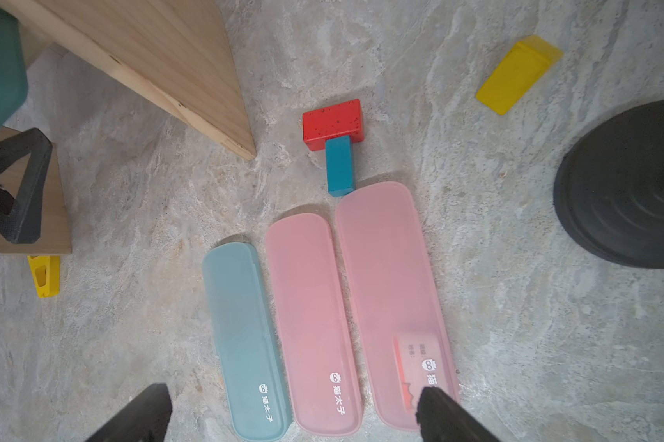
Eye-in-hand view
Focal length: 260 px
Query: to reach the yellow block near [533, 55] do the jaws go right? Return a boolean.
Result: True
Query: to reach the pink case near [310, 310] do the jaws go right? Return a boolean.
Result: True
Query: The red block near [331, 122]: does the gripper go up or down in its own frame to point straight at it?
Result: Up
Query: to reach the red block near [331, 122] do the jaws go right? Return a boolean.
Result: True
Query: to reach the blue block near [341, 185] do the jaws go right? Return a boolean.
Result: True
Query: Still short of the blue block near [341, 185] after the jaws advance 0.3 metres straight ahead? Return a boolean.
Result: False
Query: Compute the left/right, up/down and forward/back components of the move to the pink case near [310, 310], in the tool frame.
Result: Right 0.016 metres / down 0.105 metres / forward 0.170 metres
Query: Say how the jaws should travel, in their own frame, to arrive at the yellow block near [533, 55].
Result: Right 0.182 metres / up 0.119 metres / forward 0.179 metres
